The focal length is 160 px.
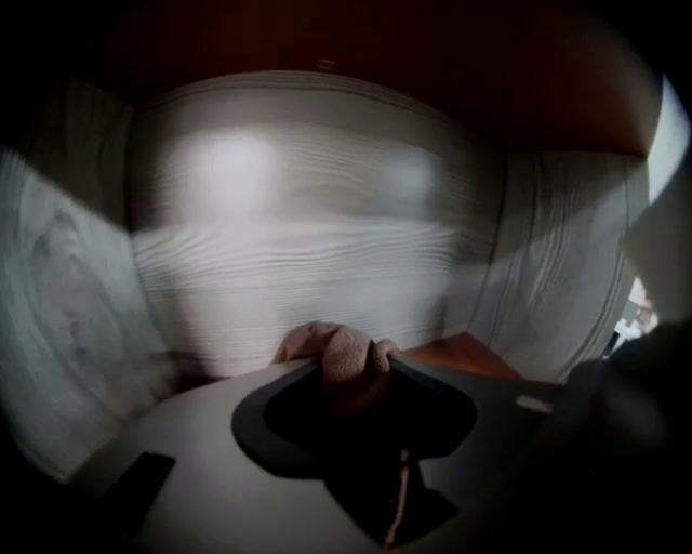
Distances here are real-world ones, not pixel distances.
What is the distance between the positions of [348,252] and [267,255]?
4.7 cm

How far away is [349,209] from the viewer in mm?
88

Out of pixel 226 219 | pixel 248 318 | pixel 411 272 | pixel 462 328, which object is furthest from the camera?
pixel 462 328

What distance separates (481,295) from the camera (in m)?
0.153

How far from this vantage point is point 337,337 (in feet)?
0.335

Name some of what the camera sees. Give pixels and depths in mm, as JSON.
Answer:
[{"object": "cloth", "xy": [323, 344], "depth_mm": 103}]

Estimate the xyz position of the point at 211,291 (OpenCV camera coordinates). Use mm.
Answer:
(-82, 9, 81)

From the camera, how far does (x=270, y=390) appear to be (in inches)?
2.38

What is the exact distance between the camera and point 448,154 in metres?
0.090

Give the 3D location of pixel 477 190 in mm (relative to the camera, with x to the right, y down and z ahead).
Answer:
(110, -72, 107)

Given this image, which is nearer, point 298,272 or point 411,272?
point 298,272

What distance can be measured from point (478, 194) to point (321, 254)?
0.460ft

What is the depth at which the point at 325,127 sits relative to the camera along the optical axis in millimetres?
68

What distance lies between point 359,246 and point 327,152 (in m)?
0.056

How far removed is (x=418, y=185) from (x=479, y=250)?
0.095 metres

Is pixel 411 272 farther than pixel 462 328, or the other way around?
pixel 462 328

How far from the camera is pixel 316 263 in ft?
0.308

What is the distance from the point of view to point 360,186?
0.085m
